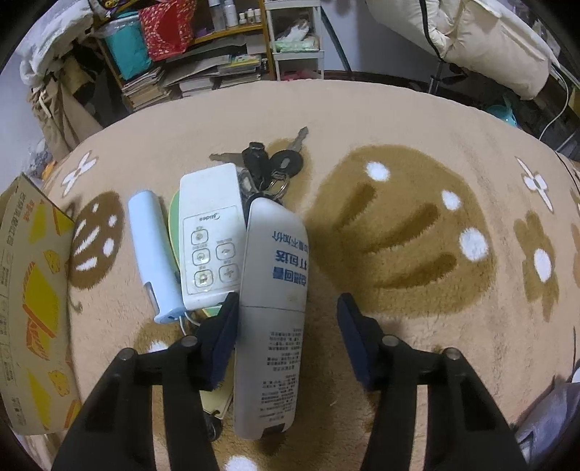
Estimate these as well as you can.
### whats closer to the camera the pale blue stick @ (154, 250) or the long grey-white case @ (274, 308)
It's the long grey-white case.

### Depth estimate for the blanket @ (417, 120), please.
20.8cm.

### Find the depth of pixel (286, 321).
The depth is 11.0cm.

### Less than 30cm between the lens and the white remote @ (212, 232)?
yes

